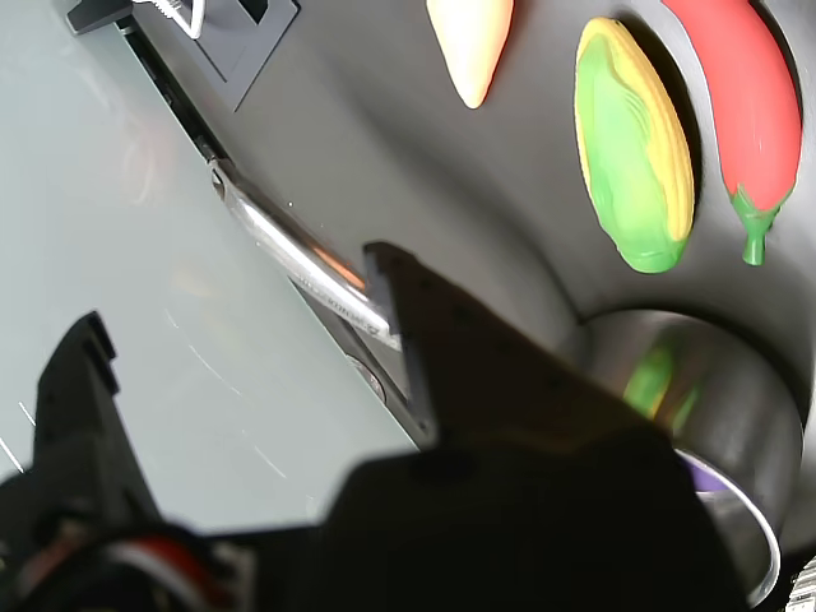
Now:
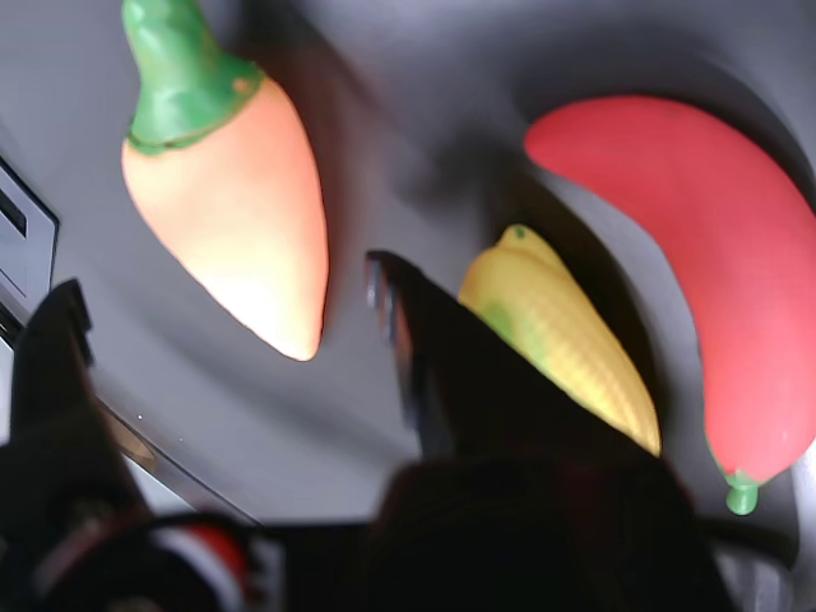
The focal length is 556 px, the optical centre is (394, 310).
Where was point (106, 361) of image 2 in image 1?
[286, 140]
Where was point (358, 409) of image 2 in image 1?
[496, 161]
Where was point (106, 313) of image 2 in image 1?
[310, 87]
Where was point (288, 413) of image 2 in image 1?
[439, 172]
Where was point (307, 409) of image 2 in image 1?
[456, 166]
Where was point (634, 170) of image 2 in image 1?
out of view
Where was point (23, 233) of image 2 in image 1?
[257, 20]
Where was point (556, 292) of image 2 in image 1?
[628, 34]
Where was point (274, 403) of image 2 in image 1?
[431, 162]
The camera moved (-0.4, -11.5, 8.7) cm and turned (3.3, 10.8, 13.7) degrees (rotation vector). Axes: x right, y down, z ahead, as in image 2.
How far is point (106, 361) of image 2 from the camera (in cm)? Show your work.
Same point in image 1: (286, 140)
Lens distortion: too large to triangulate
Depth by eye ~ 32.1 cm
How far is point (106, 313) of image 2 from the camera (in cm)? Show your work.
Same point in image 1: (310, 87)
Lens distortion: too large to triangulate
Depth by eye ~ 27.1 cm
